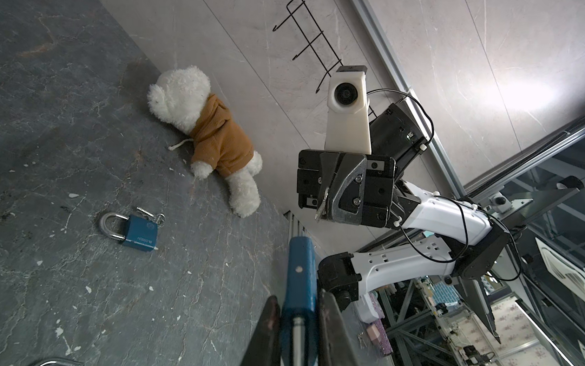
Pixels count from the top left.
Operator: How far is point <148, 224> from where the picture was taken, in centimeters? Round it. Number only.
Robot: 32
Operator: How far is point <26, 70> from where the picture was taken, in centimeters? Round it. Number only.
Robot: 31
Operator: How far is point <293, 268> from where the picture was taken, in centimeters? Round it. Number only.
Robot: 9
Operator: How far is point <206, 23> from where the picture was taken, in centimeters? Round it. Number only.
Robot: 59
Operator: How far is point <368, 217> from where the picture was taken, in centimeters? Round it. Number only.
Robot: 24
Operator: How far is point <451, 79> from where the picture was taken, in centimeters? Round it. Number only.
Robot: 61
